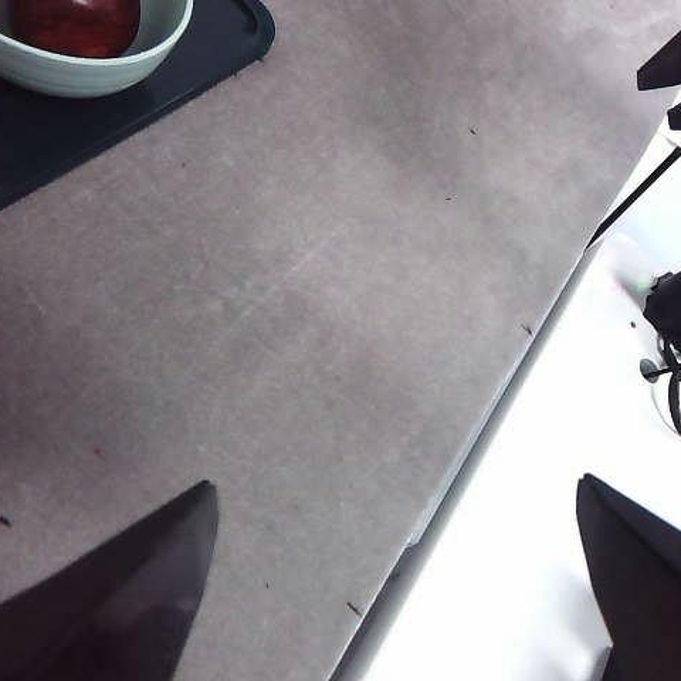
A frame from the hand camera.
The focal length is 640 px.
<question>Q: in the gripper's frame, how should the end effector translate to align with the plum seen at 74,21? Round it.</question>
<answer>16cm left, 11cm up.</answer>
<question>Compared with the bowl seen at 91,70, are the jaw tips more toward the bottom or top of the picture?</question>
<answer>Bottom.</answer>
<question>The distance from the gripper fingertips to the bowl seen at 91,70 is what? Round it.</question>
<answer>25cm.</answer>
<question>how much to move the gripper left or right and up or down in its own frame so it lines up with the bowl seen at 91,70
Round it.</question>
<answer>13cm left, 8cm up.</answer>
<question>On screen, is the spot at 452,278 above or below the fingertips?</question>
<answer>Above.</answer>
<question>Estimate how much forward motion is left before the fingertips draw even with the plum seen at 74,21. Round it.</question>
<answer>24cm.</answer>
